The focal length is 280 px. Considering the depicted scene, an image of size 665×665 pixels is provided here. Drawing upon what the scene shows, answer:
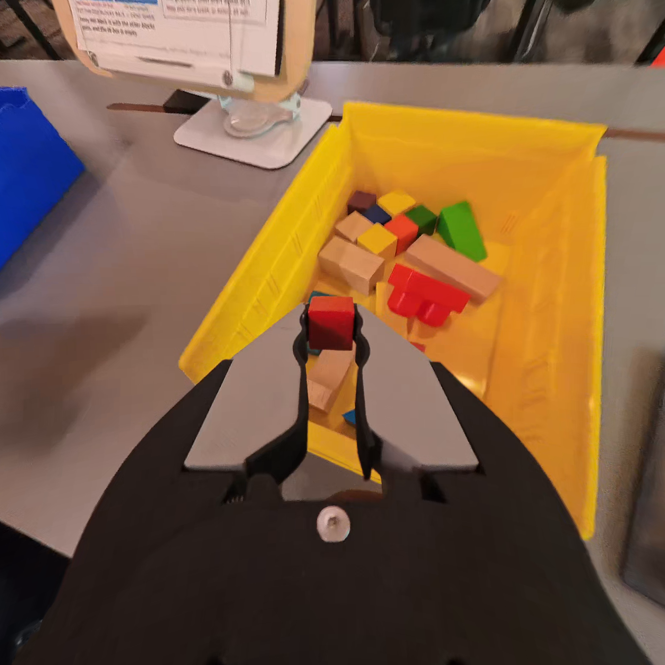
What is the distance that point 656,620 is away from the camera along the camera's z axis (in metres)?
0.170

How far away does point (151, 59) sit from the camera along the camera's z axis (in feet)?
1.008

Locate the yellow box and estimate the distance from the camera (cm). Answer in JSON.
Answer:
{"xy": [273, 273], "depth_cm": 22.5}

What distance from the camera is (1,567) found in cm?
26.3

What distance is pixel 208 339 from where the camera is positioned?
179 mm

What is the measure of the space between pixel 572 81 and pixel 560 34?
246.2cm

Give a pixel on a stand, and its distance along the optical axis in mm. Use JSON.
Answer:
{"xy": [251, 133], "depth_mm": 424}

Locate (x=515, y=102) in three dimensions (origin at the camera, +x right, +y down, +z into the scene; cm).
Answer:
(26.2, -32.9, 39.9)

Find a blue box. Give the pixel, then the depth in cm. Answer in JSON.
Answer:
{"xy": [32, 173], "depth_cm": 38.0}

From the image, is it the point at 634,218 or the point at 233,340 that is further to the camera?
the point at 634,218

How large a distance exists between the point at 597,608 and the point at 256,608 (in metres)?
0.053

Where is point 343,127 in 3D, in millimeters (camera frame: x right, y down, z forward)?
(10, -195, 266)

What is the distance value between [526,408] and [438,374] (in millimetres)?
128

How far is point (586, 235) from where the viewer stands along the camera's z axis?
7.15 inches

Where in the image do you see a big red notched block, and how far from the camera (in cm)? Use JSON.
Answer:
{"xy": [424, 291], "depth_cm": 23.1}

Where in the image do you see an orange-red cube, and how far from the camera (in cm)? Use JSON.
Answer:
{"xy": [403, 230], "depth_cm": 28.5}

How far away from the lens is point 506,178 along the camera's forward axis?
10.30 inches

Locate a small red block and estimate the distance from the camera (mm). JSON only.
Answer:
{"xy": [330, 325], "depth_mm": 123}

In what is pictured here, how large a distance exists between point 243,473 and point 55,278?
1.472 ft

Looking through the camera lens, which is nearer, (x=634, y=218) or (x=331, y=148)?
(x=331, y=148)

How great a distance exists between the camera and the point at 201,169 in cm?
41.3

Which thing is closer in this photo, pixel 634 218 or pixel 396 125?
pixel 396 125

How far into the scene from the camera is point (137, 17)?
294 millimetres
